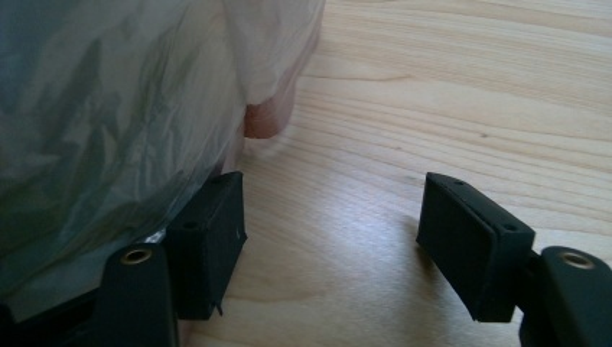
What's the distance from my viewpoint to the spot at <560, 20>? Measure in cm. 16cm or so.
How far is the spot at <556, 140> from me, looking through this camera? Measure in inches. The camera is 5in from the spot at <556, 140>.
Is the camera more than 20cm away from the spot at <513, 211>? nope
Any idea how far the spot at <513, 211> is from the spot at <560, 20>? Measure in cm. About 12cm.
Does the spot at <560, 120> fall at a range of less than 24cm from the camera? yep
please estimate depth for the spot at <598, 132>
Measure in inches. It's about 5in away.
